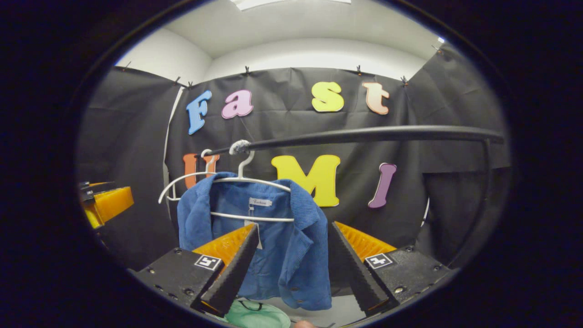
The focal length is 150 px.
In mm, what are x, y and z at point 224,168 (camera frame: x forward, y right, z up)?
(758, -380, -8)

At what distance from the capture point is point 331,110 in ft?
2.468

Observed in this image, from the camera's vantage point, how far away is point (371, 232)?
0.712 metres

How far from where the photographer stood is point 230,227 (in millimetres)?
284

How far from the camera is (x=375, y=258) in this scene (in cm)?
6.3

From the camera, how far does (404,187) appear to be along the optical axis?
0.708 m

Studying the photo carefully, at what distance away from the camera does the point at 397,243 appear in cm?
67.9

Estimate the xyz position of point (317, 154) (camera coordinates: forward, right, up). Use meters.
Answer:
(0.730, 0.125, 0.074)

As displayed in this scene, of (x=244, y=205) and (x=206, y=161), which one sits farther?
(x=206, y=161)

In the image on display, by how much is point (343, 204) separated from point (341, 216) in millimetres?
78

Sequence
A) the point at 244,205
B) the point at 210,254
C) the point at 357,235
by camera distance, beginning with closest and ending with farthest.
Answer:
the point at 210,254, the point at 357,235, the point at 244,205

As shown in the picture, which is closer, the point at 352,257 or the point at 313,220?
the point at 352,257

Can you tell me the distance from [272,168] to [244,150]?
1.513ft

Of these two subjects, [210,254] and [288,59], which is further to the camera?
[288,59]

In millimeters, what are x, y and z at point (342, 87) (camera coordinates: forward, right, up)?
(770, 322, 585)

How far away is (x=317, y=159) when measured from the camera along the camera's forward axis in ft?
2.384

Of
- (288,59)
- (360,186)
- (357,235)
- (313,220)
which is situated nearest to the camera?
(357,235)

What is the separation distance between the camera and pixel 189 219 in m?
0.223

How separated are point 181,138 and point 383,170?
1.285 metres

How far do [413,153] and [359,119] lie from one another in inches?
17.83

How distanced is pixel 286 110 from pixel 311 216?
2.256 ft

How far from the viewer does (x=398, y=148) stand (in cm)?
72.6

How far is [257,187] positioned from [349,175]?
551 mm
